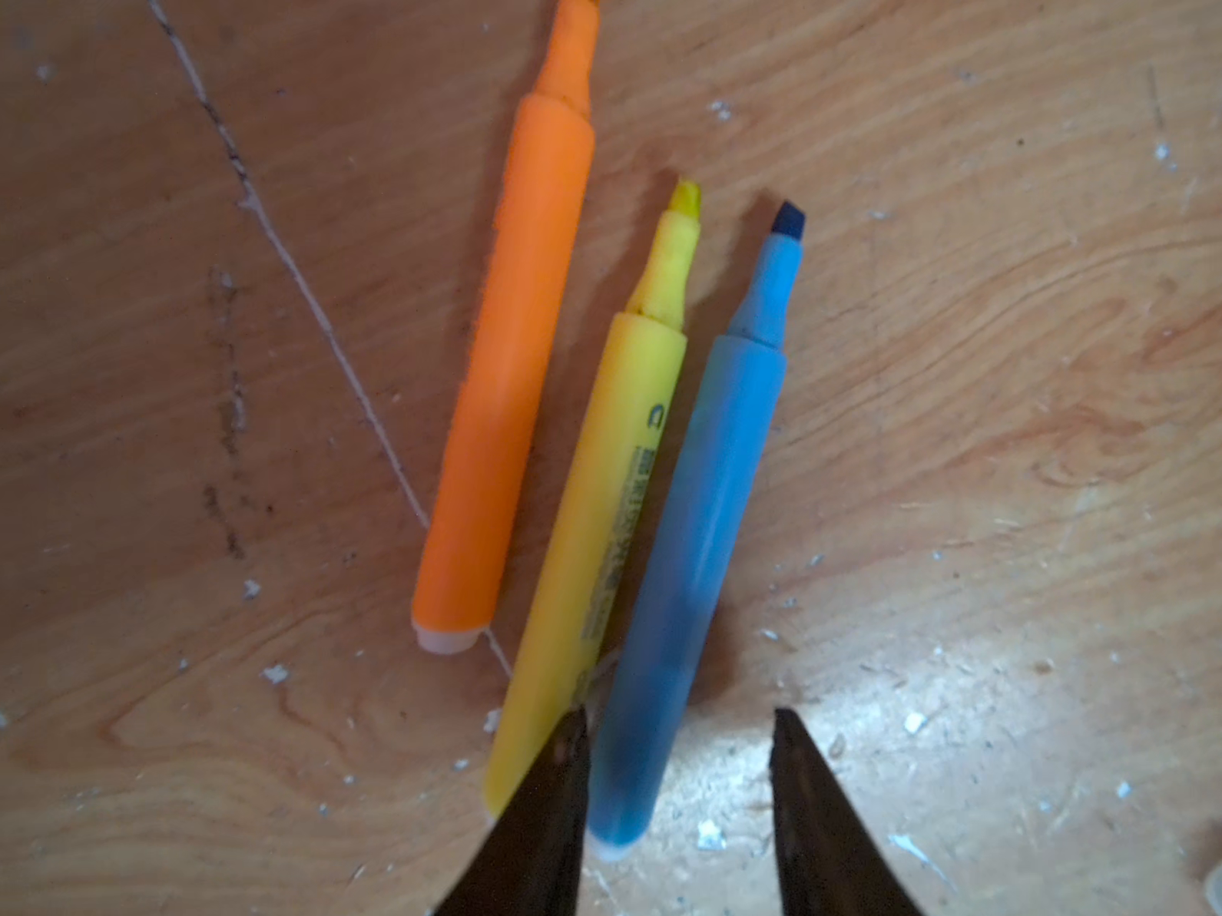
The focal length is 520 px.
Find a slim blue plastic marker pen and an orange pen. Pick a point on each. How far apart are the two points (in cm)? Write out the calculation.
Slim blue plastic marker pen: at (740, 388), depth ≈ 9.5 cm
Orange pen: at (551, 148), depth ≈ 9.4 cm
Gap across the image ≈ 5.4 cm
Depth gap = 9.5 − 9.4 = 0.1 cm
Straight-line distance = √(gap across the image² + depth gap²) = √(5.4² + 0.1²) = 5.4 cm
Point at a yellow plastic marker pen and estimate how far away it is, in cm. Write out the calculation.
Pixel: (638, 372)
Edge pixels: (563, 490), (639, 512)
Span in the image = √((639 − 563)² + (512 − 490)²) = 79 px
Physical span ≈ 1.5 cm
Depth = focal length × physical span / span in the image = 520 × 1.5 / 79 = 9.9 cm
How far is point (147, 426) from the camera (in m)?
0.11
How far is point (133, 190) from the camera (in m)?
0.11
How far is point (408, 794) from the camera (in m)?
0.11
